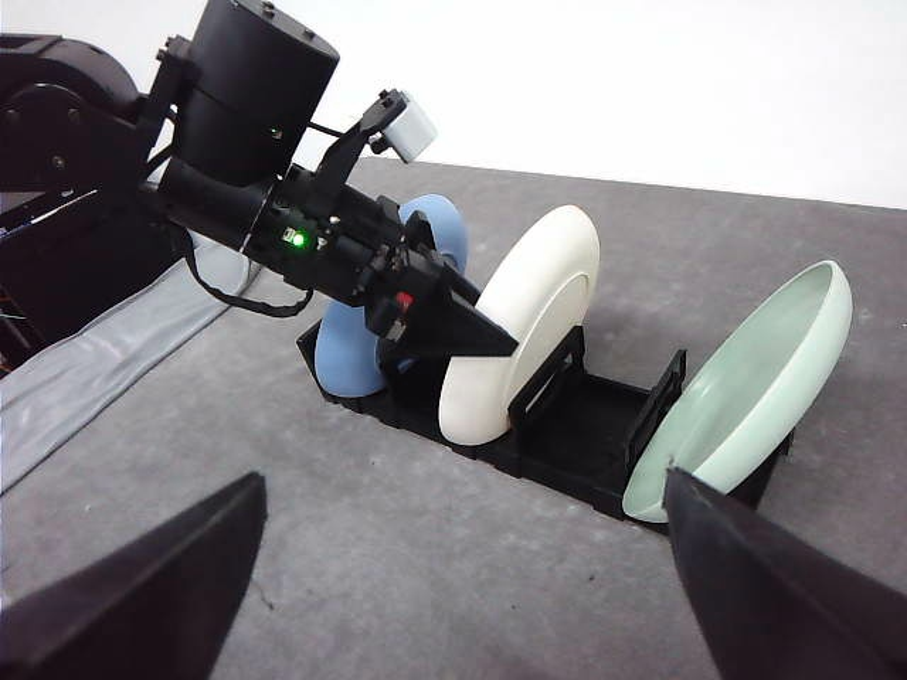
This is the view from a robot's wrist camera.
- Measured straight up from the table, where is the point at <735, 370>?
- It's 5.2 cm up.
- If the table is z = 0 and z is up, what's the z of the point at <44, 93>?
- It's 35.5 cm up.
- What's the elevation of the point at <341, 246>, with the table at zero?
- Its height is 23.8 cm.
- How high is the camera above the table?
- The camera is at 40.7 cm.
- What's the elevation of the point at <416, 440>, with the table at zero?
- Its height is 0.0 cm.
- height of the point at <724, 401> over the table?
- It's 3.6 cm up.
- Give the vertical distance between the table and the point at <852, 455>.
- It's 0.0 cm up.
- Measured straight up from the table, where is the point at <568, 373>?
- Its height is 3.2 cm.
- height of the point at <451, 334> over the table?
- Its height is 16.1 cm.
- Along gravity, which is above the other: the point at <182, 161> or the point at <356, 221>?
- The point at <182, 161> is higher.
